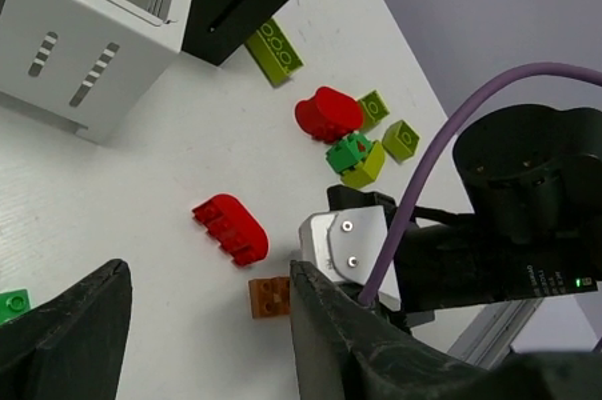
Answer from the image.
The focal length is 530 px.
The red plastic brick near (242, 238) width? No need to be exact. The red plastic brick near (242, 238): about 3 cm.
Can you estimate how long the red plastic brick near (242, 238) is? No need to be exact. Looks like 6 cm.
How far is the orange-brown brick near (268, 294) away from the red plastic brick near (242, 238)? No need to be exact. Looks like 6 cm.
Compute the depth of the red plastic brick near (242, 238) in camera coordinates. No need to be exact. Depth: 41 cm.
